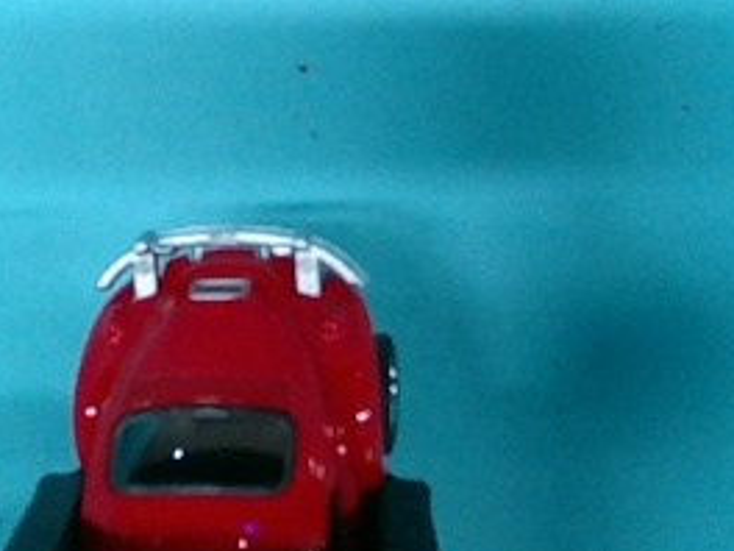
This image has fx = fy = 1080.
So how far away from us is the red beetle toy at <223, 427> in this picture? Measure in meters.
0.138 meters

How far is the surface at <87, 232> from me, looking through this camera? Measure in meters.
0.201 meters

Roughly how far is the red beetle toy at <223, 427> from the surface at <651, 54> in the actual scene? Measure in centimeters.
10.8 centimeters

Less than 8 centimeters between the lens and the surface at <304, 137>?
no

